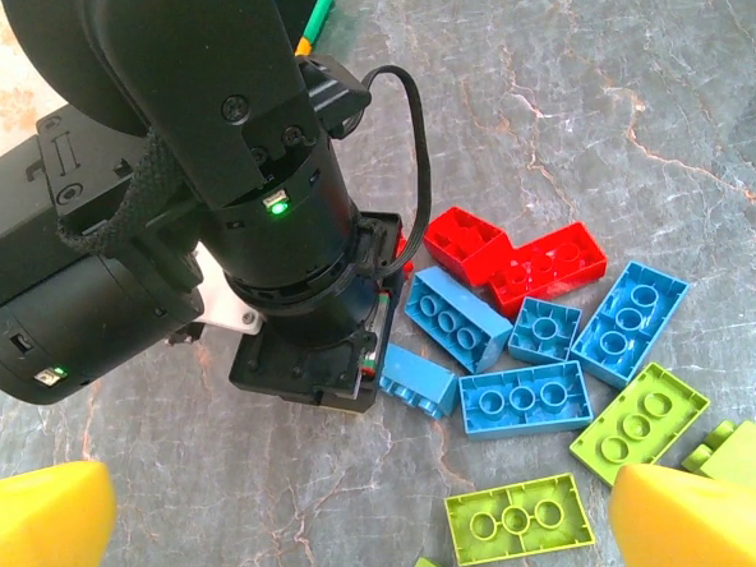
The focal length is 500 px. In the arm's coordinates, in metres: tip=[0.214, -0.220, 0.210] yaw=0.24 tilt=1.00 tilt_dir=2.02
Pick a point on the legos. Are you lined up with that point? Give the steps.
Legos: at (525, 404)
Going straight down, the gripper lands at: (481, 545)
Offset right in the image: about 0.032 m
Offset up in the image: about 0.067 m
Image right, in the arm's axes = (cos(yaw), sin(yaw)) = (cos(0.24), sin(0.24)) = (0.971, 0.238)
Image up, in the arm's axes = (-sin(yaw), cos(yaw)) = (-0.238, 0.971)
Move = offset right * image right + offset up * image up = 0.032 * (0.971, 0.238) + 0.067 * (-0.238, 0.971) = (0.015, 0.073) m
Target = tip + move = (0.214, -0.220) + (0.015, 0.073) = (0.229, -0.147) m
Distance to move = sqrt(0.015^2 + 0.073^2) = 0.075 m
Lined up (within 0.02 m)? 0.075 >= 0.02, so no
